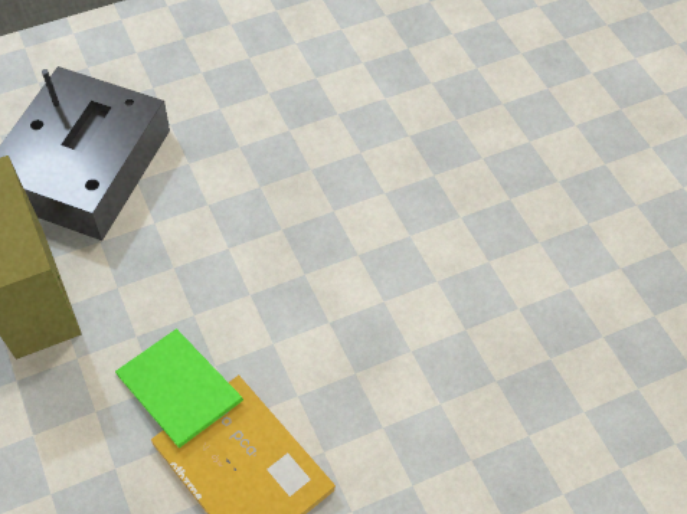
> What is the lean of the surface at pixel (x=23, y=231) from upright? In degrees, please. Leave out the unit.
90
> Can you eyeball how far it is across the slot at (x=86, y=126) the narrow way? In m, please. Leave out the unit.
0.017
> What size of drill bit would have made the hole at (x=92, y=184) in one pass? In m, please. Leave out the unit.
0.010
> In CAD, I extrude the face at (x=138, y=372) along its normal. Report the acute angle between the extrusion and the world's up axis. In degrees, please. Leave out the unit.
11
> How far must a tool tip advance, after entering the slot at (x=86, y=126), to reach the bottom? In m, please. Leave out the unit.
0.009
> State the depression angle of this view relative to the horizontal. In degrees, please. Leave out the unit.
57
